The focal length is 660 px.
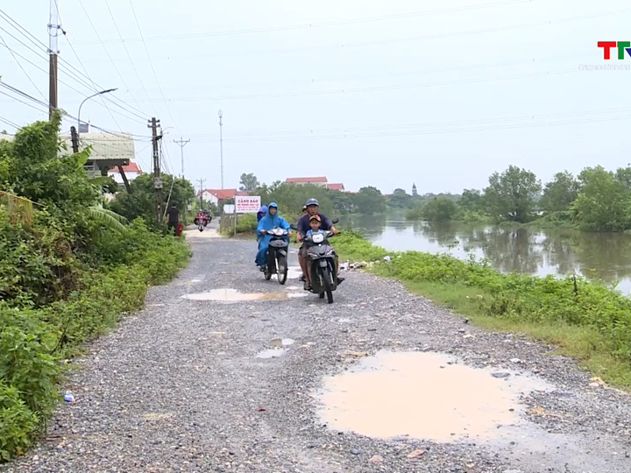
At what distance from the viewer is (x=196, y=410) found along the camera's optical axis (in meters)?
4.17

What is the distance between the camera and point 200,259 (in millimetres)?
18281

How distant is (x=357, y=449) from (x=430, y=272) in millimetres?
8117

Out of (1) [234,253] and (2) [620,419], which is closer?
(2) [620,419]

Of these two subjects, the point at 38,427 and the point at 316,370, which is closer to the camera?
the point at 38,427

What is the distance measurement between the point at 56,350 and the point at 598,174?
5623 cm

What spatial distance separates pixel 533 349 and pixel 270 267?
6535mm

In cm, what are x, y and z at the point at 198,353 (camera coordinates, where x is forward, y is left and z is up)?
(586, 104, -104)

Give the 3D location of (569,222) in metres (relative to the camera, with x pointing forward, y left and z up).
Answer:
(58.55, -22.00, 1.25)

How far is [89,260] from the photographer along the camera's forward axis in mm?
10818

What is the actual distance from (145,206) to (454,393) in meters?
21.7

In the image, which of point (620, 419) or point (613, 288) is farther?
point (613, 288)

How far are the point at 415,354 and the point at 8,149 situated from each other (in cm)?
767

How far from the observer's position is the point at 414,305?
8633 millimetres

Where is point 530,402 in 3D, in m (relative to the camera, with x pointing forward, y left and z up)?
(4.27, -1.36, -1.06)

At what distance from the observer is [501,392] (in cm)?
453

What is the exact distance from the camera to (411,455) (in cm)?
338

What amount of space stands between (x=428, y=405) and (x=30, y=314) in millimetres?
2943

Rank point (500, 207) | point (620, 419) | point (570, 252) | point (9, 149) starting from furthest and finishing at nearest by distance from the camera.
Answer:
point (500, 207), point (570, 252), point (9, 149), point (620, 419)

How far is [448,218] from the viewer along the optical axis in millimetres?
74120

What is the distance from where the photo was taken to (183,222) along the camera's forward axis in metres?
44.5

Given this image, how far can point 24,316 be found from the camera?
15.1 ft

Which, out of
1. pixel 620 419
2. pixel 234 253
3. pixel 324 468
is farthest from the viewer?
pixel 234 253
